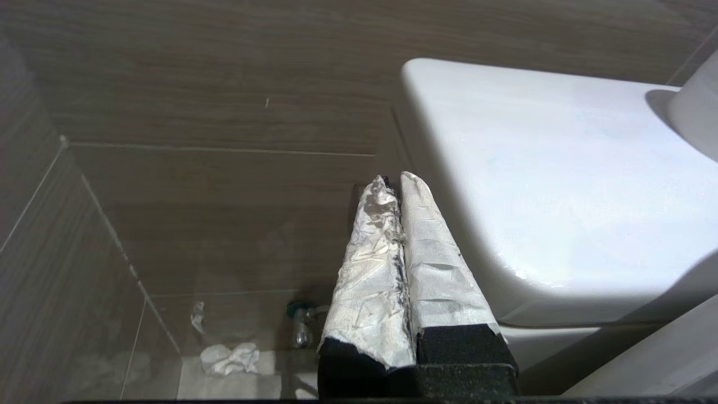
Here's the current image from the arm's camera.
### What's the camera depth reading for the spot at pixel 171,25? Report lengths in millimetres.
306 millimeters.

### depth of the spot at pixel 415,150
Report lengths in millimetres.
198 millimeters.

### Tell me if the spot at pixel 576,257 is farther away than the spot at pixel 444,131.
No.

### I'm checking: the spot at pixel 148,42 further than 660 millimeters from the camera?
No.

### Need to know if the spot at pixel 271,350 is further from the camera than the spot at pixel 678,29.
Yes.

